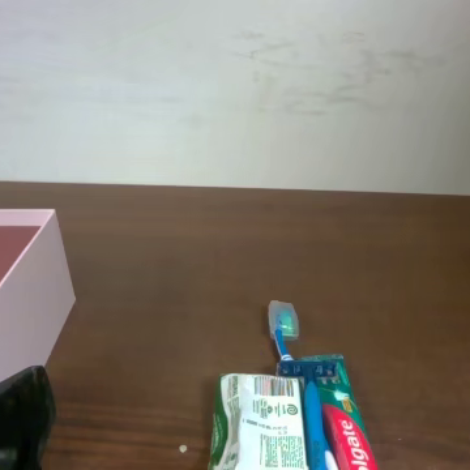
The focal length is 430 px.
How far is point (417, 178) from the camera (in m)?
0.62
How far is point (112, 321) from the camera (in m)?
0.37
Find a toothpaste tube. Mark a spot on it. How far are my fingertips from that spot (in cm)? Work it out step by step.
Where the fingertips would meet: at (255, 389), depth ≈ 9.5 cm
Toothpaste tube: at (345, 431), depth ≈ 25.6 cm
Forward = object depth − fingertip depth = 25.6 − 9.5 = 16.1 cm
Right of the fingertips ≈ 5.4 cm
Down from the fingertips ≈ 8.6 cm
Distance = √(forward² + right² + down²) = √(16.1² + 5.4² + 8.6²) = 19.0 cm
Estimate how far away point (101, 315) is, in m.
0.37
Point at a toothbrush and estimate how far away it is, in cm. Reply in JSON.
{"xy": [304, 370], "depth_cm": 29.1}
